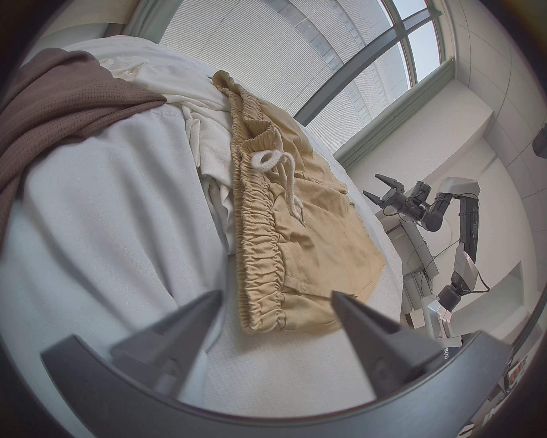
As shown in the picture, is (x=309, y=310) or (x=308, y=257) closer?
(x=309, y=310)

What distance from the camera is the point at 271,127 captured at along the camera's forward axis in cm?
12.9

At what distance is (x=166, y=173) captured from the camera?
77mm

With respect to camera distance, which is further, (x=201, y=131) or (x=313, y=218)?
(x=313, y=218)

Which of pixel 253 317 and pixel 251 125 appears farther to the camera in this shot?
pixel 251 125

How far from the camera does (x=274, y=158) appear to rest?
0.119 m

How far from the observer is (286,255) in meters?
0.104

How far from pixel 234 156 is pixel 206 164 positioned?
0.088 feet

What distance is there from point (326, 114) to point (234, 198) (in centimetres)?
166.3

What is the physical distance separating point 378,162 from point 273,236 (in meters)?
2.256

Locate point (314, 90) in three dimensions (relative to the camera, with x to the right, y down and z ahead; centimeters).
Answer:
(39.2, -122.1, 109.2)

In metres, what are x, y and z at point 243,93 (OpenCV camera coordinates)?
(-0.035, -0.146, 0.138)

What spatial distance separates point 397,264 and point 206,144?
3.266 ft

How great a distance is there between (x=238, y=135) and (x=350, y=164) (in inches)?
84.74

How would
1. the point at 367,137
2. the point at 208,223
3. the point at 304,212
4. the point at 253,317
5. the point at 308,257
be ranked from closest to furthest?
the point at 253,317 < the point at 208,223 < the point at 308,257 < the point at 304,212 < the point at 367,137

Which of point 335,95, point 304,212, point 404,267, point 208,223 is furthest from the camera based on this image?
point 404,267

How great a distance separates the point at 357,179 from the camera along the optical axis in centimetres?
187.2

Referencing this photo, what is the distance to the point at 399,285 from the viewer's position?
46.2 centimetres

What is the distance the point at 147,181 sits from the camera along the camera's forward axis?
0.065 metres

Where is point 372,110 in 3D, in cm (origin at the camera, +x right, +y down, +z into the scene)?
(118.2, -129.2, 128.8)

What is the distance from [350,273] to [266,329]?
18.3cm

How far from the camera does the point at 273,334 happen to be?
8.5 cm

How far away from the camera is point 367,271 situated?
0.853 feet
